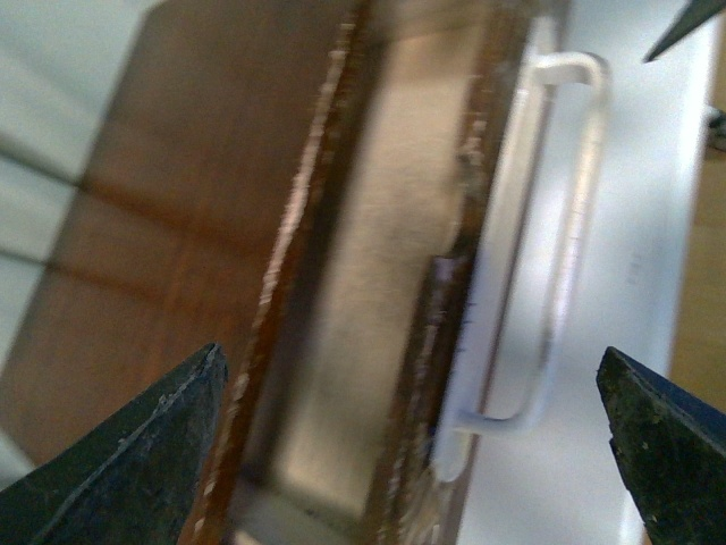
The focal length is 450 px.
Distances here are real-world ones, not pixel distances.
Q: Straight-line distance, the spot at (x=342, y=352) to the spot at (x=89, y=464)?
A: 18 cm
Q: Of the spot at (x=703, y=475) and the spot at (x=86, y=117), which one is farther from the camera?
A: The spot at (x=86, y=117)
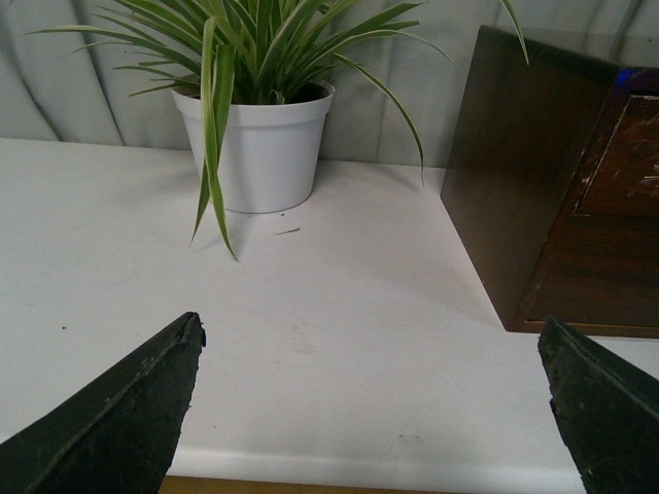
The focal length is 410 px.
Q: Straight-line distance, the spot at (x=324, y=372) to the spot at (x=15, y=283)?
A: 29 cm
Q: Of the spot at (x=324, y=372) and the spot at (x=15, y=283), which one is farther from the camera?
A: The spot at (x=15, y=283)
